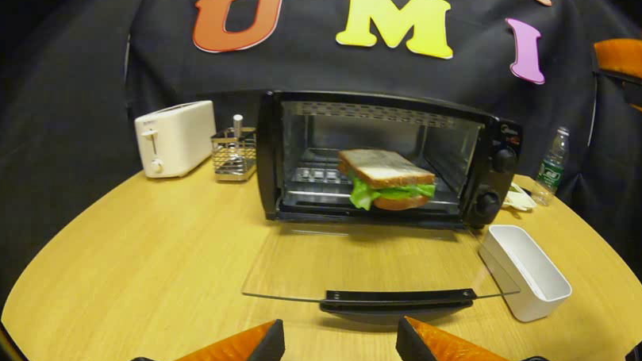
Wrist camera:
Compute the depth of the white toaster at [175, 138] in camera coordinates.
45.6 cm
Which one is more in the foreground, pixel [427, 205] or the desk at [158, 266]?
The desk at [158, 266]
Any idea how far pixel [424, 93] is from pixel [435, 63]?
11.6 cm
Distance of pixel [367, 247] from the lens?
29.3 cm
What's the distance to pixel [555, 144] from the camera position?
36.1 cm
